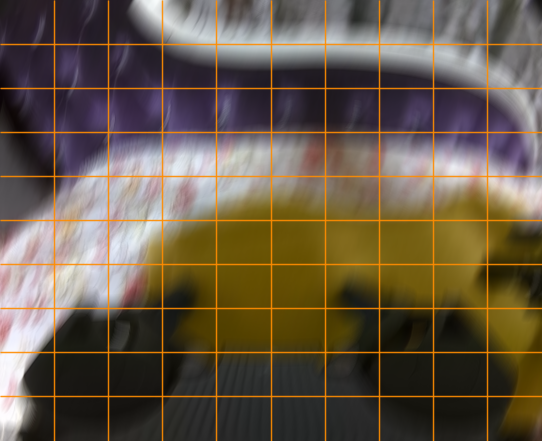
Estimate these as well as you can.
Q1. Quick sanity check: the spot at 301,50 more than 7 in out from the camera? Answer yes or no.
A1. yes

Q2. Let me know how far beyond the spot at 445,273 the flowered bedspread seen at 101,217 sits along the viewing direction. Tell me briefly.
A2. By about 2.8 in.

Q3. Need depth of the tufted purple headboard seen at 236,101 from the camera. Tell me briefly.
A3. Around 12.4 in.

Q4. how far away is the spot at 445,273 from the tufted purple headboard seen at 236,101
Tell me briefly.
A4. Just about 12.4 in.

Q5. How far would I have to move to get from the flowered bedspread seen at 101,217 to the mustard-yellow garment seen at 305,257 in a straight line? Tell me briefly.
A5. Best guess: 7.8 in.

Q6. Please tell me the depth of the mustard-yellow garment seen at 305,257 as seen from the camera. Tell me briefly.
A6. Looks like 5.8 in.

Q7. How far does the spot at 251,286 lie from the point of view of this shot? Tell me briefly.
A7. Its depth is about 5.3 in.

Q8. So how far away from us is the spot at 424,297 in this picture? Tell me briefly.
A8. The spot at 424,297 sits about 5.0 in away.

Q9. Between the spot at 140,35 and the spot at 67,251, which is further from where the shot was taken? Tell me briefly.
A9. Looks like the spot at 140,35.

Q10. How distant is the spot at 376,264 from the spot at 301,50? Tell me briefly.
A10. Roughly 11.9 in in a straight line.

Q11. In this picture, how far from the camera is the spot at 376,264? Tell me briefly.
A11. Approximately 5.6 in.

